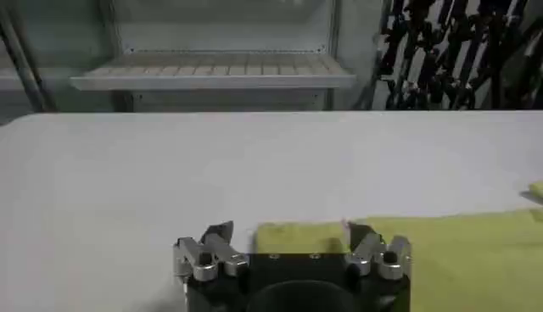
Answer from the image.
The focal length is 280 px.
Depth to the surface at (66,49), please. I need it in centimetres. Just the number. 87.3
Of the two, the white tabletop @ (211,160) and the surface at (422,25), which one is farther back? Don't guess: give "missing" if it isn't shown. surface at (422,25)
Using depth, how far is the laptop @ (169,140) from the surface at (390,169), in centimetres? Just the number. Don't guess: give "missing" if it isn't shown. missing
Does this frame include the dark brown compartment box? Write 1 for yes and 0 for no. 0
